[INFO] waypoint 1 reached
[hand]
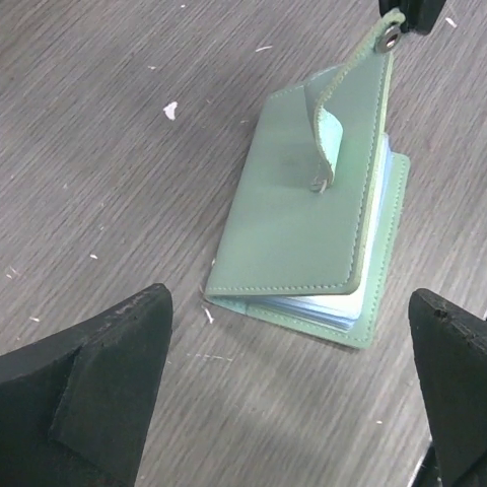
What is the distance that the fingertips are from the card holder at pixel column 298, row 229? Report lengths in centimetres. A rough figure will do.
3cm
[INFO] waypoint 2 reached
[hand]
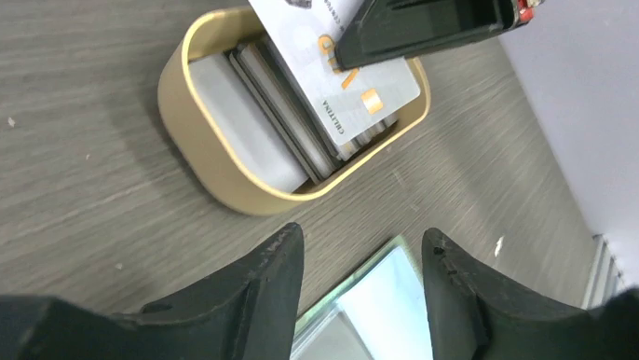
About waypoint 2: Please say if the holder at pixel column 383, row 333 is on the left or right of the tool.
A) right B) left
A) right
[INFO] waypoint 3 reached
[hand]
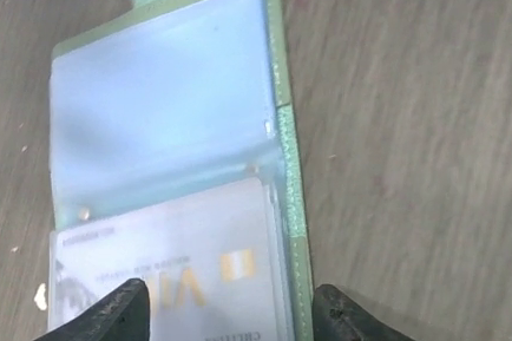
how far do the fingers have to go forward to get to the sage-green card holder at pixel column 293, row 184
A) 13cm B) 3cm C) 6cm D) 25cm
B) 3cm
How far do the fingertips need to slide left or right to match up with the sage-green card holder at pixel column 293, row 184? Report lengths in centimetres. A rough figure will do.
right: 2cm
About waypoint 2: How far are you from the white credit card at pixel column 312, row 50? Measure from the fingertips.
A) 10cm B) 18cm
A) 10cm
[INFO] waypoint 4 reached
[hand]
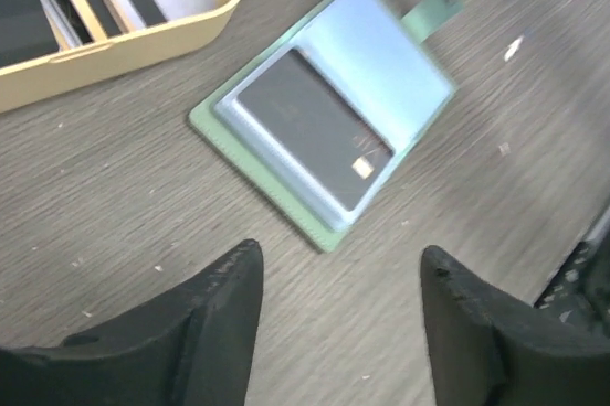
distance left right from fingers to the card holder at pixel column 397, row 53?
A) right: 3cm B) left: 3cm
A) right: 3cm
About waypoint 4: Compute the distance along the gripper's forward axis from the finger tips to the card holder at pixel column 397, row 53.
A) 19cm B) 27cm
A) 19cm
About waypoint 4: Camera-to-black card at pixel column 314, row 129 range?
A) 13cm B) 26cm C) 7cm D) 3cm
B) 26cm
